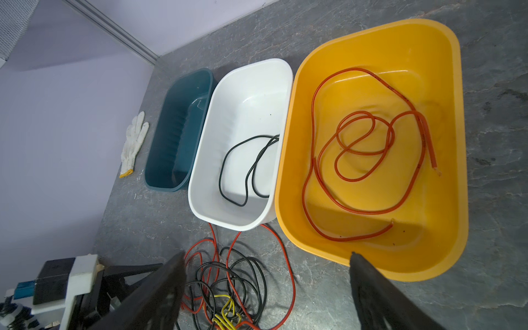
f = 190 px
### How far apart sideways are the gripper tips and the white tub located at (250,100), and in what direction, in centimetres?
Maybe 3 cm to the left.

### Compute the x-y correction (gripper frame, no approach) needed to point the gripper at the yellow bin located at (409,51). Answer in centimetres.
It's 17 cm to the right and 10 cm up in the gripper's frame.

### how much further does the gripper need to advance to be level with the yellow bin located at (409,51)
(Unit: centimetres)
Still 18 cm.

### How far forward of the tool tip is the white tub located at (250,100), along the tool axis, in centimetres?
32 cm.

